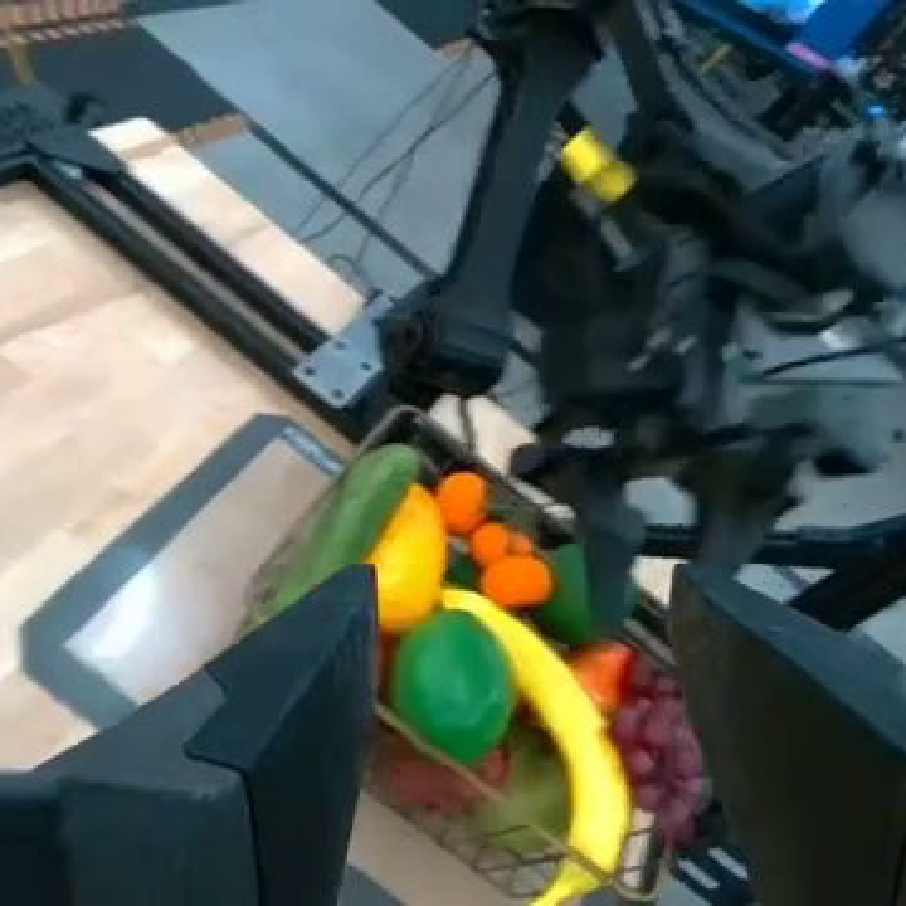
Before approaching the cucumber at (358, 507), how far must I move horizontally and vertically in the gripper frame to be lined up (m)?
0.064 meters to the left; 0.136 meters down
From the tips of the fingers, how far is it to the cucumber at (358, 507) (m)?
approx 0.380 meters
